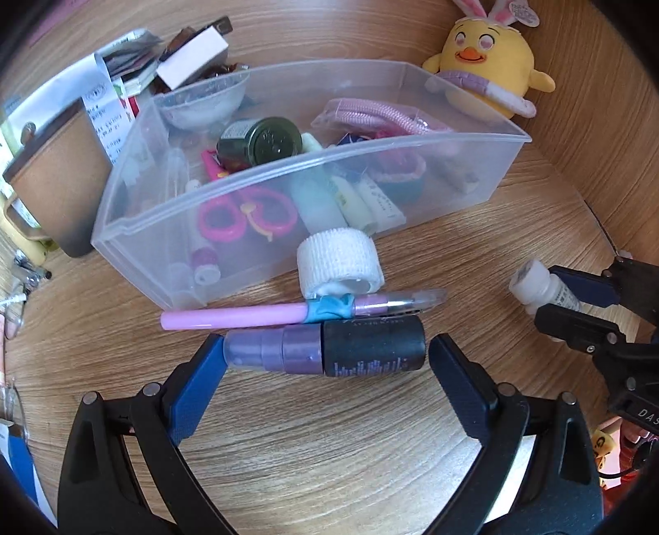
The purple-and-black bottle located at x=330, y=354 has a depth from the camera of 0.098 meters.
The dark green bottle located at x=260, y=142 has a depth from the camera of 0.133 meters.
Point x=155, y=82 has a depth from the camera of 0.158 meters.
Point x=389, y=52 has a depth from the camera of 0.274 meters.
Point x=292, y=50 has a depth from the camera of 0.237 meters.
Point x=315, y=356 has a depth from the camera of 0.098 meters.
